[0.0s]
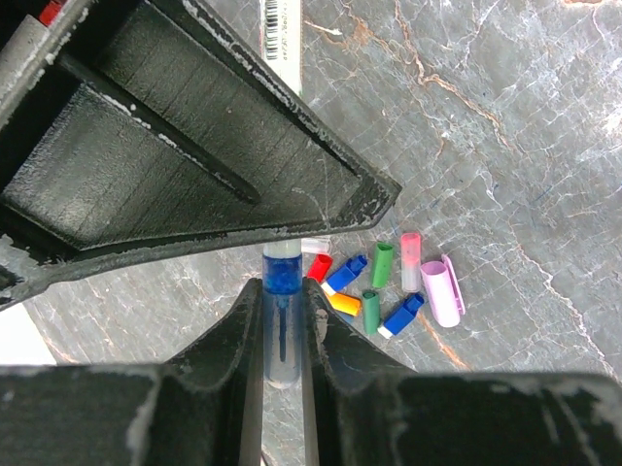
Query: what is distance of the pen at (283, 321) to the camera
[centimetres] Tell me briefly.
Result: It's about 12.1 cm away.
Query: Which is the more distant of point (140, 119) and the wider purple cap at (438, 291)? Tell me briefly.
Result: The wider purple cap at (438, 291), I'd say.
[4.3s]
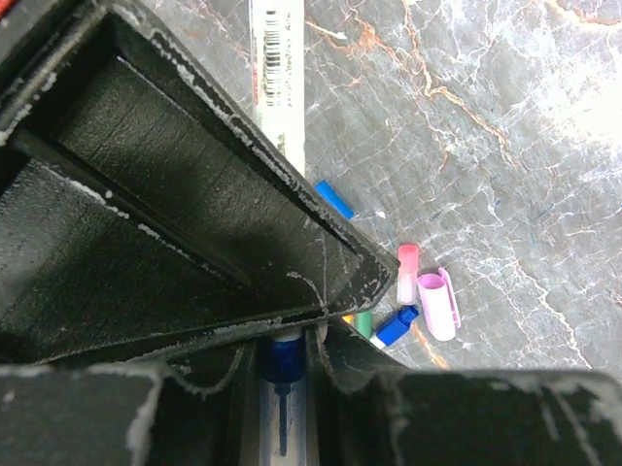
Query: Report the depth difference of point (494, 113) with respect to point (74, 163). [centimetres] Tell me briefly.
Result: Point (494, 113) is farther by 17.1 cm.
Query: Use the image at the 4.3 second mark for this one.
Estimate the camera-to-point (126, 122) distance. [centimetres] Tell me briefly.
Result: 6.6 cm, roughly.
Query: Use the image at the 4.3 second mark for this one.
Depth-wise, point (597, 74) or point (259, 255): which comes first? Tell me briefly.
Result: Point (259, 255), by the look of it.
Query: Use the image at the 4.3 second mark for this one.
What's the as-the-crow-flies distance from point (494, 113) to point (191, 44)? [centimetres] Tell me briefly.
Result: Looks like 19.4 cm.
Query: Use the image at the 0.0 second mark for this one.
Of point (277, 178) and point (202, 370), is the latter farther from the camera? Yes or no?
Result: no
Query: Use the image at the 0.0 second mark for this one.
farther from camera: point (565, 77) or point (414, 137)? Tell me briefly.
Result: I think point (414, 137).
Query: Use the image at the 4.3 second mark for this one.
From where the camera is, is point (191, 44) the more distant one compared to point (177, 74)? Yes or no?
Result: yes
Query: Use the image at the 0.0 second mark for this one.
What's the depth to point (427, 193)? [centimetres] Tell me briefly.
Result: Close to 26.7 cm.
